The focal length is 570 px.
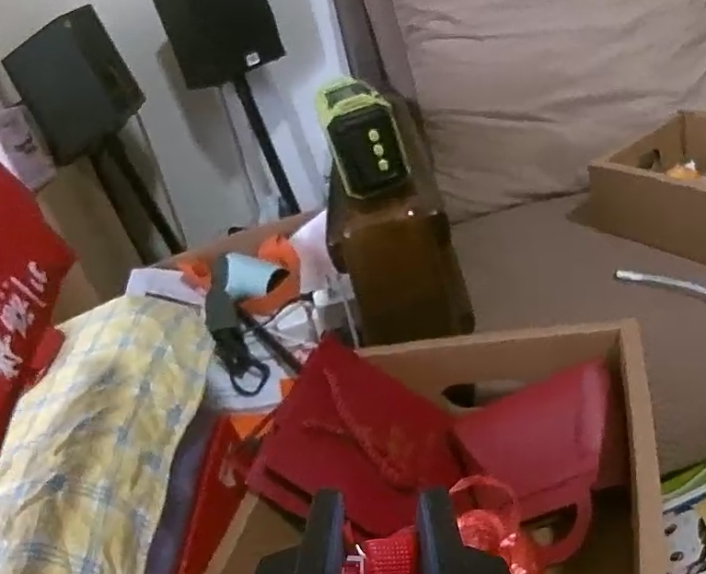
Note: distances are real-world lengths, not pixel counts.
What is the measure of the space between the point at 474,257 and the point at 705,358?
0.314 m

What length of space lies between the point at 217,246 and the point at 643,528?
749mm

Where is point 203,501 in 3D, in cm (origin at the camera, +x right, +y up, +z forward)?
(-10.9, -15.1, 37.6)

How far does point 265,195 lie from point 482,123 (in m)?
0.552

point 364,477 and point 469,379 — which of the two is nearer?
point 364,477

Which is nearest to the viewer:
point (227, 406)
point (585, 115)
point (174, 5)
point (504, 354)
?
point (504, 354)

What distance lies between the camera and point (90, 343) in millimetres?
395

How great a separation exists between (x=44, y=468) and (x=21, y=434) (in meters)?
0.064

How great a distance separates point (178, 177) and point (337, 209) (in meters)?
0.770

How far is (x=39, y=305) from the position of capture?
21.3 cm

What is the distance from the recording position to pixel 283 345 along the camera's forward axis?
697mm

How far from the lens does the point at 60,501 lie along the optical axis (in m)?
0.249

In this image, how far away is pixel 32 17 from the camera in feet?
3.094

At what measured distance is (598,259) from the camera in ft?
1.931

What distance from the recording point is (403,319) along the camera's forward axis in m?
0.466

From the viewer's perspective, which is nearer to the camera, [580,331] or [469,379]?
[580,331]

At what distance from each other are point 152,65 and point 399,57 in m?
0.514

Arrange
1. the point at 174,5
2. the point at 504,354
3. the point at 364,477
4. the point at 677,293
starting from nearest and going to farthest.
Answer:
the point at 364,477 < the point at 504,354 < the point at 677,293 < the point at 174,5

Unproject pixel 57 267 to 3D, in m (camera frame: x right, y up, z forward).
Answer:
(-0.131, 0.012, 0.228)

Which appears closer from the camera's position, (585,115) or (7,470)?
(7,470)

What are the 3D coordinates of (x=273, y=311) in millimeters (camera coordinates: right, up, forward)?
(-104, -32, 741)

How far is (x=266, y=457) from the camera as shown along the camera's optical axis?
31.3 centimetres

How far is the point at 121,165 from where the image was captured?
3.051 feet
